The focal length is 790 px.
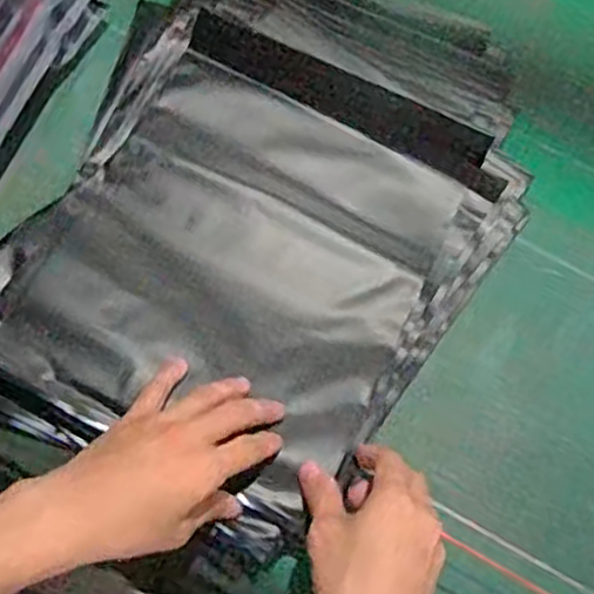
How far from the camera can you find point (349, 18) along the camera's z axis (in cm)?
68.5

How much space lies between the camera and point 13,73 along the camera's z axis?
58.4cm

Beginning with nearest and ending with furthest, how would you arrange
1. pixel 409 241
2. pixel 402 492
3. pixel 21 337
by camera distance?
pixel 402 492
pixel 21 337
pixel 409 241

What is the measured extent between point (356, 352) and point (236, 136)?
0.665 feet

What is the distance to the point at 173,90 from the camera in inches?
25.66

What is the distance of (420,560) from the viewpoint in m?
0.467

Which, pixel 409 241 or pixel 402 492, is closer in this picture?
pixel 402 492

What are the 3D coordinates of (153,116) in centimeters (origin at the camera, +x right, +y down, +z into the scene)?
(-11.7, -14.6, 63.3)

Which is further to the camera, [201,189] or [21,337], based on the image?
[201,189]

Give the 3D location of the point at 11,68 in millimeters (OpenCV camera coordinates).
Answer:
(-214, -171, 580)

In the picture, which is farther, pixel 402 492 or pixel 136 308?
pixel 136 308

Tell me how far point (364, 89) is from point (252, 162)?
4.55 inches

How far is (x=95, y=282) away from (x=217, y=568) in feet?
0.733

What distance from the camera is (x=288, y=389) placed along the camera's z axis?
1.875 ft

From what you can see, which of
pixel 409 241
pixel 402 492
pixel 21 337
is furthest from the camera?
pixel 409 241

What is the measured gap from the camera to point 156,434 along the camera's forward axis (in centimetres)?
48.0

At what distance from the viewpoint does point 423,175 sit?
24.96 inches

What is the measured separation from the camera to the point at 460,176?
2.076 feet

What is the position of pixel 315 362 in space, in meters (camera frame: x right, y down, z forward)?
(0.013, 0.048, 0.580)

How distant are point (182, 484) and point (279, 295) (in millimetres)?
179

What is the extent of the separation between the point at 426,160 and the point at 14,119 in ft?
1.071

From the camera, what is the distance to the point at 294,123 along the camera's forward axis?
2.125ft

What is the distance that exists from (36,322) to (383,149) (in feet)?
0.984
